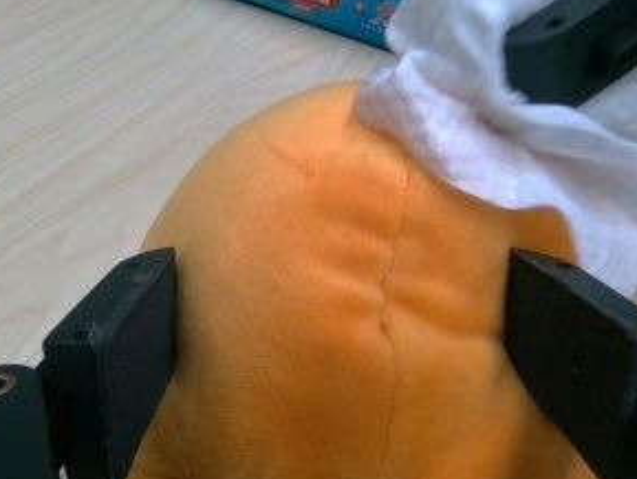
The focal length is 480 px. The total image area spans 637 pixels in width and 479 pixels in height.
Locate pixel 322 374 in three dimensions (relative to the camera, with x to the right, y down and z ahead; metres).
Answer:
(0.001, 0.023, 0.081)

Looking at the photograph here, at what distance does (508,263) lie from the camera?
0.298ft

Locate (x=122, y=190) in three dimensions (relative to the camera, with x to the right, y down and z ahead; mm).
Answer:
(-90, -22, 216)

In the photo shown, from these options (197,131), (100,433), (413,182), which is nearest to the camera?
(100,433)

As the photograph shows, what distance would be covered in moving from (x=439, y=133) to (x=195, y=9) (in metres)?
0.30

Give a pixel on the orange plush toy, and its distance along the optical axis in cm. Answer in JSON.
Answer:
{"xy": [349, 347], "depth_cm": 8.1}

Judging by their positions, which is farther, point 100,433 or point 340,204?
point 340,204

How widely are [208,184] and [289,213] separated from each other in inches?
0.82

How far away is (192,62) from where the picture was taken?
29.1 centimetres

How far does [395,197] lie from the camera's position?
8.4cm

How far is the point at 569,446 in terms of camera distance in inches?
3.31

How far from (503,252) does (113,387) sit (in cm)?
7.0

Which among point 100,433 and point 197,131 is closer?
point 100,433

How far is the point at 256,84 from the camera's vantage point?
28.1 cm

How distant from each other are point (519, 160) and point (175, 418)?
0.280 ft

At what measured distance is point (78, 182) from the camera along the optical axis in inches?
8.54

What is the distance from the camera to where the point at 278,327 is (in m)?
0.08

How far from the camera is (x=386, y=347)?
82mm
